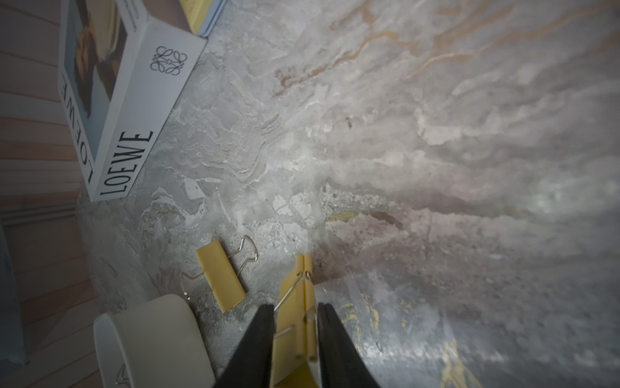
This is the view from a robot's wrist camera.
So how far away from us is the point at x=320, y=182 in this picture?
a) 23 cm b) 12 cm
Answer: b)
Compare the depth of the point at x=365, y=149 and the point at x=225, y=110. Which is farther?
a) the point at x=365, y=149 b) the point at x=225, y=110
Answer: b)
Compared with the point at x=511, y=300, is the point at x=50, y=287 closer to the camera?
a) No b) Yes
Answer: a)
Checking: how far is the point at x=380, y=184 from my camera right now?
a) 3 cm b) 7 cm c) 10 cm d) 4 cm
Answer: c)
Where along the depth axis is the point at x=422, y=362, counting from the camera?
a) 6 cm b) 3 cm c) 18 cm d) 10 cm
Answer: d)
